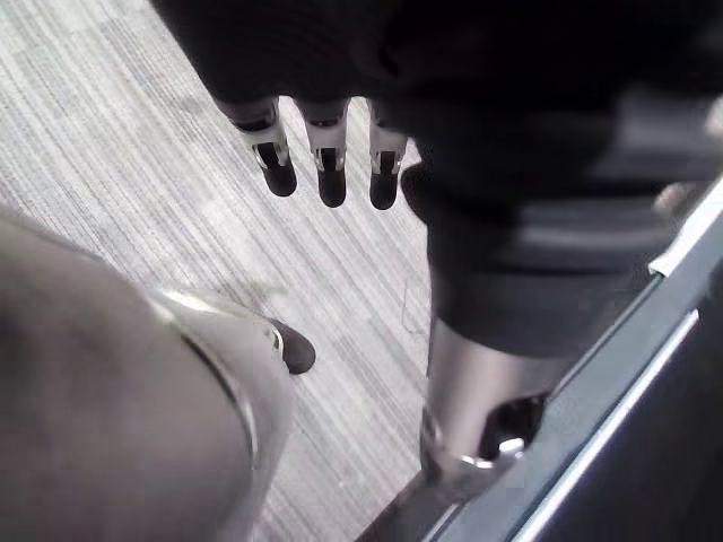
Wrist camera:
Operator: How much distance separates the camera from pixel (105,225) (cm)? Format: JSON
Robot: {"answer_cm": 51.3}
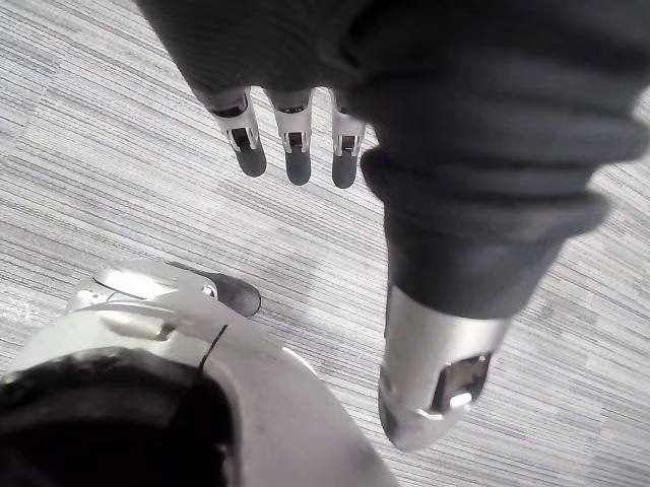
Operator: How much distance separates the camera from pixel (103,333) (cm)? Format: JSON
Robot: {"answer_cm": 10.8}
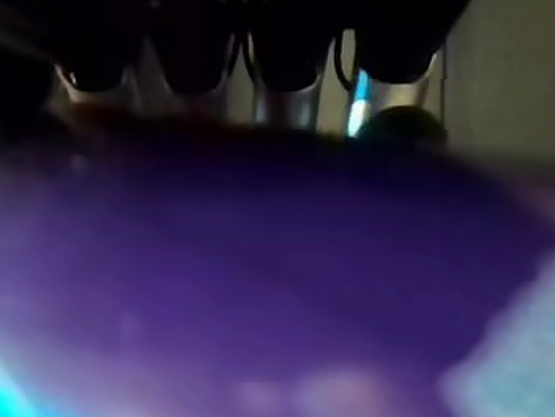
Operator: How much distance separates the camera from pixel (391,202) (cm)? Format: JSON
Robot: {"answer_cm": 7.9}
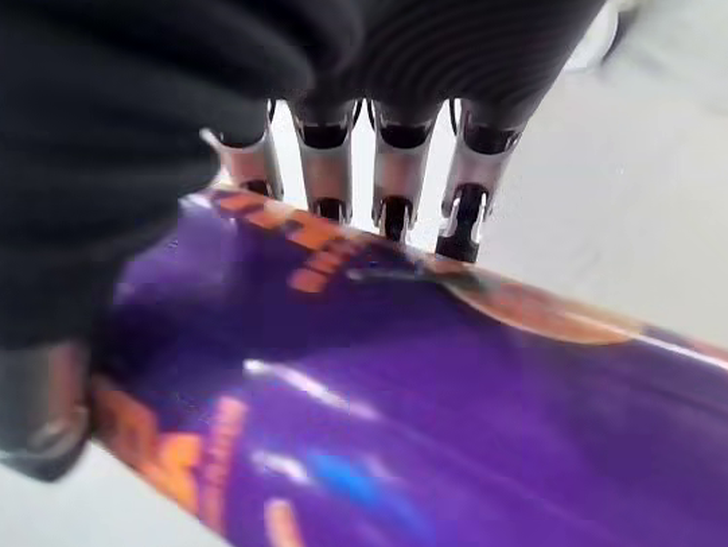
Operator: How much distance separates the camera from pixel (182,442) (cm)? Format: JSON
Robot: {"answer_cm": 8.4}
